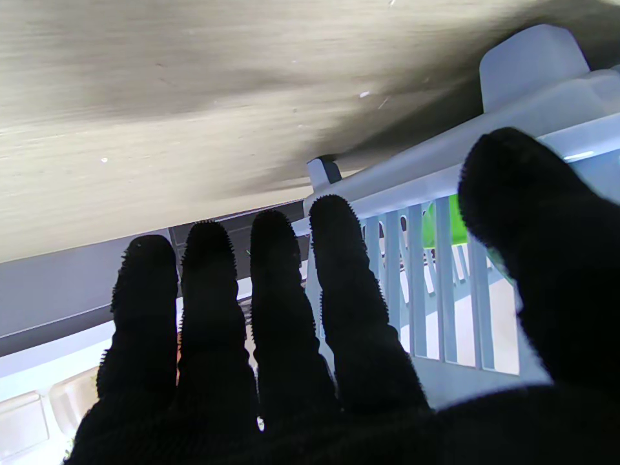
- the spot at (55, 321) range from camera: 46.6 centimetres
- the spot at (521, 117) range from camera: 17.3 centimetres
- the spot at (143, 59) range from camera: 11.5 centimetres
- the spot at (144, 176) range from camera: 24.1 centimetres
